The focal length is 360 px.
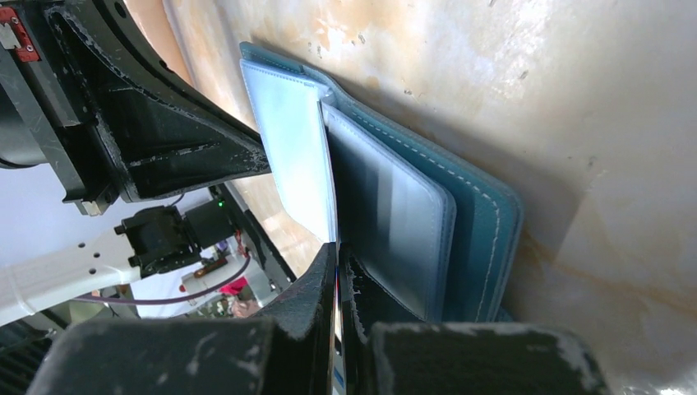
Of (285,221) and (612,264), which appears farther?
(285,221)

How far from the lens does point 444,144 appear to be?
93mm

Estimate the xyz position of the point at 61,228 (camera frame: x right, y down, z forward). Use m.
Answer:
(-0.579, 0.057, 0.707)

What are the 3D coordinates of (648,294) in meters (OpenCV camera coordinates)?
(0.055, 0.017, 0.064)

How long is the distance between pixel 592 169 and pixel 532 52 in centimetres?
2.3

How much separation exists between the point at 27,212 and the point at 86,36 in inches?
27.82

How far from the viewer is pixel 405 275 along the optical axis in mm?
121

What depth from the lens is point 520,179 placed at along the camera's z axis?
3.03 inches

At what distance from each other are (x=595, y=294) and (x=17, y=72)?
216 mm

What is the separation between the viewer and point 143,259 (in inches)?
17.54

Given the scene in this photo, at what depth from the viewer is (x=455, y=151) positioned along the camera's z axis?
0.091 metres

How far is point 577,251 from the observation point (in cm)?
7.3

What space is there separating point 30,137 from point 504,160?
8.30 inches

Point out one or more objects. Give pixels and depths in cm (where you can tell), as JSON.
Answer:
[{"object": "teal cover", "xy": [484, 222], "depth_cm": 8.7}, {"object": "pocket", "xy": [394, 214], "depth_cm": 11.5}, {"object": "thin credit card", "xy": [328, 177]}]

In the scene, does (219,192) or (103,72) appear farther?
(219,192)

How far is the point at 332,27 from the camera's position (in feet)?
0.371

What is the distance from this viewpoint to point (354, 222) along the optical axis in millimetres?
147

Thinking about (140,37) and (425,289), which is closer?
(425,289)
